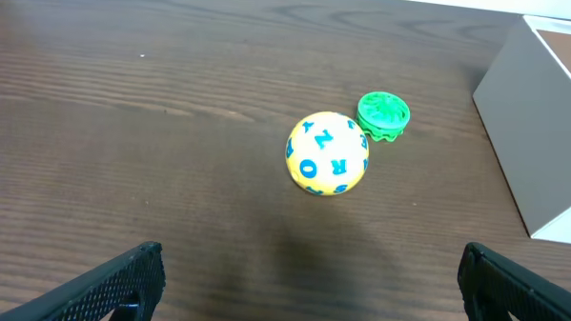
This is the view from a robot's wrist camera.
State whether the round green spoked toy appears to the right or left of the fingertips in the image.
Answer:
right
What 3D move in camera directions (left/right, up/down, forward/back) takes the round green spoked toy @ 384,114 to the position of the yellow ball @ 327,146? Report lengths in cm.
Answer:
6.2 cm left, then 3.2 cm down, then 8.6 cm back
